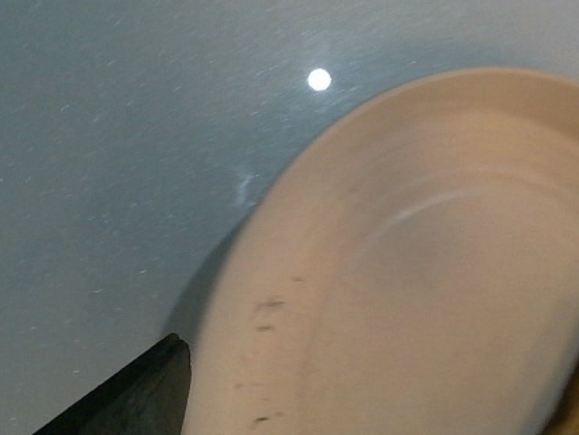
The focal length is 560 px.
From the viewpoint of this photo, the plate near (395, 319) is 7.2 inches away.
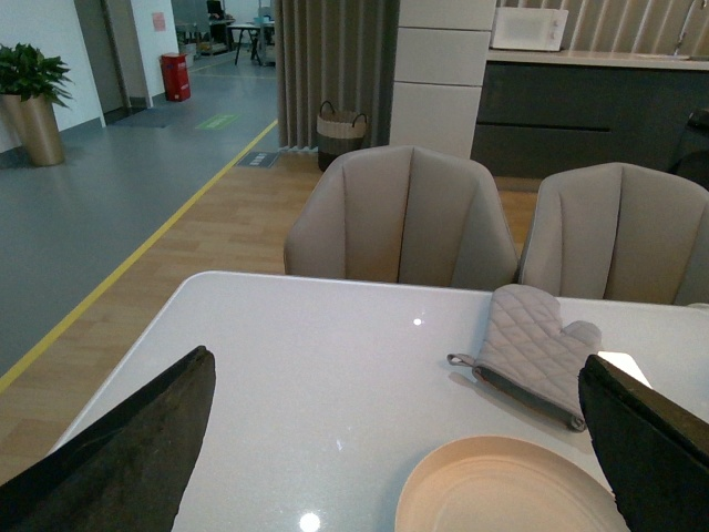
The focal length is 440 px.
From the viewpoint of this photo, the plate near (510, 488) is 17.3 inches away.
